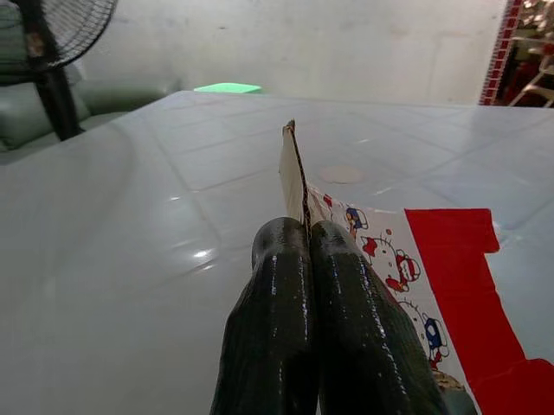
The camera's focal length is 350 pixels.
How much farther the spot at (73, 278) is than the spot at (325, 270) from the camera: 15cm.
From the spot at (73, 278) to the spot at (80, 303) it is 3cm.
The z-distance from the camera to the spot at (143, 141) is 48cm.
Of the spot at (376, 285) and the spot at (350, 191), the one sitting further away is the spot at (350, 191).
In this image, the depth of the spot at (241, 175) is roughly 37cm.
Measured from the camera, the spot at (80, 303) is 20cm away.
